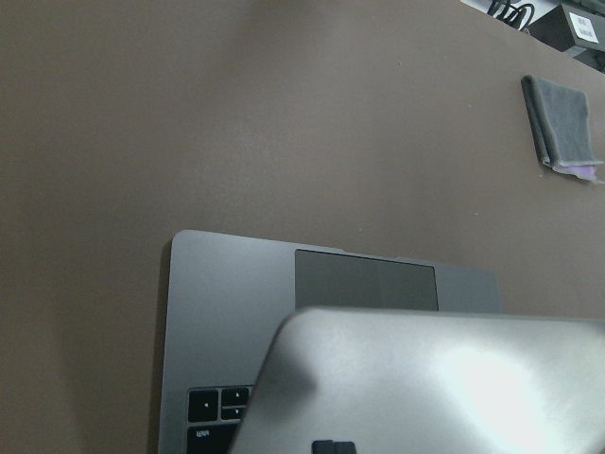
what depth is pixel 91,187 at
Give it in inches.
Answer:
10.1 inches
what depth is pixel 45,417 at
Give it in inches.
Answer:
8.6 inches
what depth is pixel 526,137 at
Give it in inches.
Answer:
20.6 inches
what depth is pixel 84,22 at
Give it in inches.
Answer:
11.0 inches
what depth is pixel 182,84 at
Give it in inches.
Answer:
12.0 inches
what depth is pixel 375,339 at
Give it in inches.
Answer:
6.6 inches
